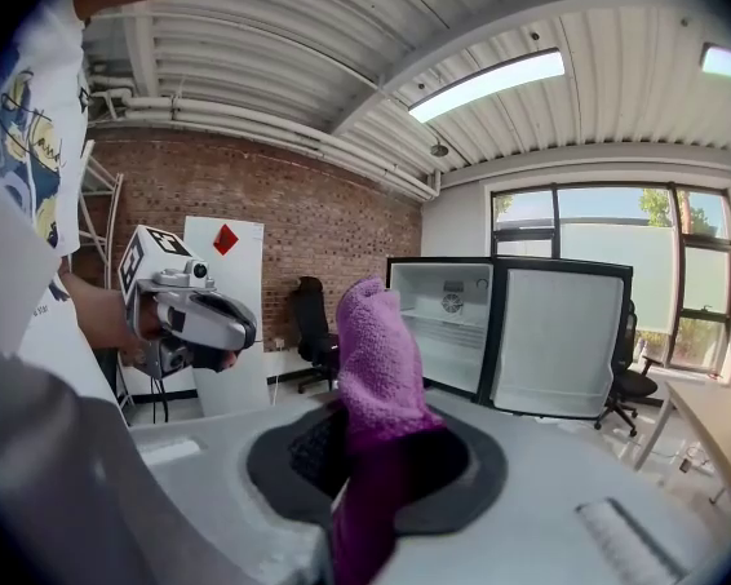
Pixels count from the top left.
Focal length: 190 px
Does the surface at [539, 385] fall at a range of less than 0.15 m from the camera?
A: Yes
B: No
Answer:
B
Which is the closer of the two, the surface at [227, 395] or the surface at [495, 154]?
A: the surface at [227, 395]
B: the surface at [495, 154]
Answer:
A
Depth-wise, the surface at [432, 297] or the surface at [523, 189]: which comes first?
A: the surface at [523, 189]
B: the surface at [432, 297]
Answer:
B
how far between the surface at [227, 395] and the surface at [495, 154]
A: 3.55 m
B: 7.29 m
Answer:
A
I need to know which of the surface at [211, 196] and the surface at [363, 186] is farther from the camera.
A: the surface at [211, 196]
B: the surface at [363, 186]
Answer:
B
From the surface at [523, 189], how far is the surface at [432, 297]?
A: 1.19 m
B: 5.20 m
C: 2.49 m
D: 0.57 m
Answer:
C
